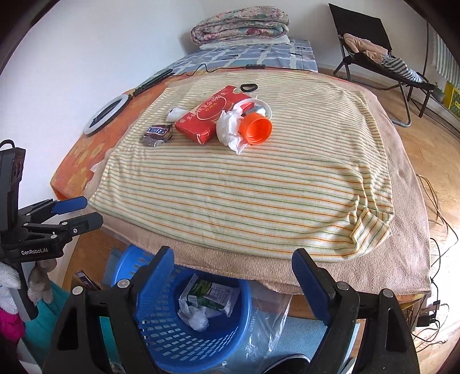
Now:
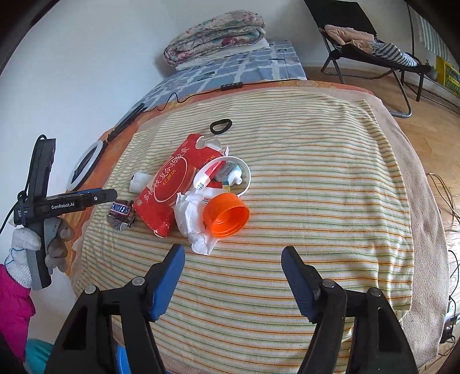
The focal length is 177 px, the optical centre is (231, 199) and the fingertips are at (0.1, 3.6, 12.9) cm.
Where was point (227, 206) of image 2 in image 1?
[260, 117]
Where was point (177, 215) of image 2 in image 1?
[220, 123]
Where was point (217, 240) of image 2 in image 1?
[245, 146]
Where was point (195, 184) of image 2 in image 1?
[235, 108]
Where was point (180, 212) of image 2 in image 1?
[224, 120]
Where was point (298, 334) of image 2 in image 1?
[308, 213]
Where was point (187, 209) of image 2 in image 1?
[230, 118]
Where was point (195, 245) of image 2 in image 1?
[230, 144]
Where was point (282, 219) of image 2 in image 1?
[293, 140]
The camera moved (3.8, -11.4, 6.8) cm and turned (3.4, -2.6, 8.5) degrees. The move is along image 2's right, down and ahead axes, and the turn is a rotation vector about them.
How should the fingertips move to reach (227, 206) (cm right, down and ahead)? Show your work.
Match in image 1: (260, 117)
Lens distortion: too large to triangulate
Depth by eye ~ 16.5 cm
Right of the camera = (x - centre x) * depth / focal length = (227 - 231) * 16.5 / 177 = -0.4 cm
Down from the camera = (y - centre y) * depth / focal length = (206 - 199) * 16.5 / 177 = 0.7 cm
From the fingertips = (right, down, depth) - fingertips = (-0.4, 0.7, 16.5) - (0.1, 3.6, 12.9) = (-0.5, -2.9, 3.6) cm
Between the fingers? no
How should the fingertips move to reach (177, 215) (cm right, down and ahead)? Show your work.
Match in image 1: (220, 123)
Lens distortion: too large to triangulate
Depth by eye ~ 18.5 cm
Right of the camera ~ -5.8 cm
Down from the camera ~ 1.6 cm
From the fingertips = (right, down, depth) - fingertips = (-5.8, 1.6, 18.5) - (0.1, 3.6, 12.9) = (-5.9, -2.0, 5.6) cm
Between the fingers? no
